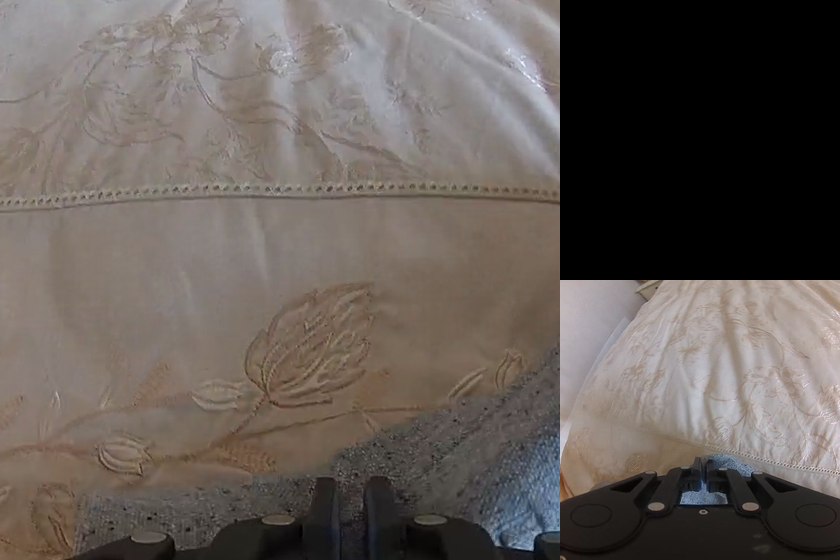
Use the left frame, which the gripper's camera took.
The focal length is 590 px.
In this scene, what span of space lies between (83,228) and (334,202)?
0.343 ft

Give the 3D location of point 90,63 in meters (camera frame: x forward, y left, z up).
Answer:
(0.314, 0.111, 0.127)

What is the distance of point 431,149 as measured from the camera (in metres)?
0.25

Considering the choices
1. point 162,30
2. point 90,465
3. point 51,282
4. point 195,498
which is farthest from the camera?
point 162,30

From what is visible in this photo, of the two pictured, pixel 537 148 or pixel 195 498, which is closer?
pixel 195 498

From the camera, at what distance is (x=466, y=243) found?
218 mm

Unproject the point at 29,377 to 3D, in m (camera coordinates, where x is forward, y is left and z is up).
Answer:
(0.202, 0.093, -0.033)

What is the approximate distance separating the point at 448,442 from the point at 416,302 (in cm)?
7.4

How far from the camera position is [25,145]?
0.910 ft

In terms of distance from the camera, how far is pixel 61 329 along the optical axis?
0.701 ft

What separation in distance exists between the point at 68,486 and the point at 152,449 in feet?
0.10

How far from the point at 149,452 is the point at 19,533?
0.05 meters

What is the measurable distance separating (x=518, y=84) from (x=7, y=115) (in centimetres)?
26.9

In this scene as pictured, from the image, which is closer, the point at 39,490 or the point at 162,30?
the point at 39,490

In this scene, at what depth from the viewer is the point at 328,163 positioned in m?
0.25

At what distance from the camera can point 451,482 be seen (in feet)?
0.43

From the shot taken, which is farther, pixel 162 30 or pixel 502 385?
pixel 162 30

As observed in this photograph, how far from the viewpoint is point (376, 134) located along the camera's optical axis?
255 mm

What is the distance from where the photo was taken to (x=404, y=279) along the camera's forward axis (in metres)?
0.21

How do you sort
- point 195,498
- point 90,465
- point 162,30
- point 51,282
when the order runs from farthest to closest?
1. point 162,30
2. point 51,282
3. point 90,465
4. point 195,498

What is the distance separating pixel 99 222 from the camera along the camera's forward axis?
242 mm

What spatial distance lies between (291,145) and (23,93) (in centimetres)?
16.8

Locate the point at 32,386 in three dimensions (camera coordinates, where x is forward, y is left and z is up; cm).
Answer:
(20.0, 9.1, -3.6)
